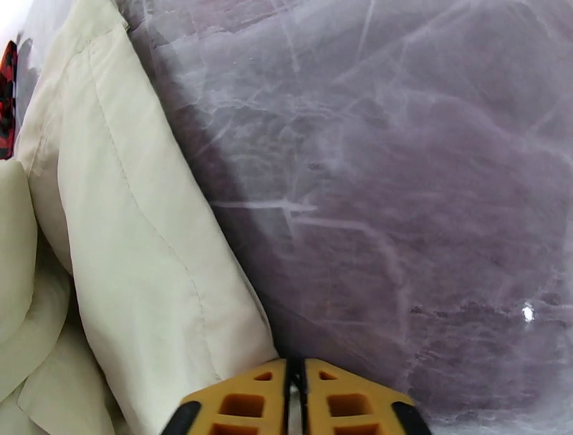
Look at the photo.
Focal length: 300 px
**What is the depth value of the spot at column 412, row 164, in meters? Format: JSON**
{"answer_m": 0.06}

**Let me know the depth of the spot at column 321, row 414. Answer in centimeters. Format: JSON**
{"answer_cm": 6}

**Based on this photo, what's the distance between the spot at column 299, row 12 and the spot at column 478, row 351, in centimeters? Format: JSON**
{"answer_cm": 10}

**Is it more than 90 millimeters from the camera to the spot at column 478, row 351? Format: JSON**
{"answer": false}

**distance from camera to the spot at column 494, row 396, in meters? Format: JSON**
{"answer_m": 0.06}

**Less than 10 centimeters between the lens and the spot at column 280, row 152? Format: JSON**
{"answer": true}

